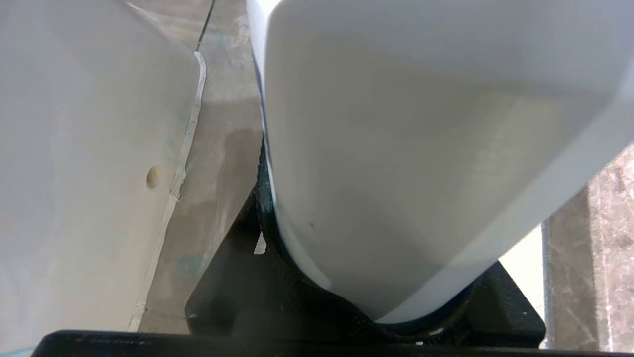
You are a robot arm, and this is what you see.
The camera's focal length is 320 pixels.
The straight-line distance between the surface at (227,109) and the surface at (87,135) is 14.0 centimeters.
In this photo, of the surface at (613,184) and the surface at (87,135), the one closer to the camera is the surface at (87,135).
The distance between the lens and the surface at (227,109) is 30.4 centimeters.
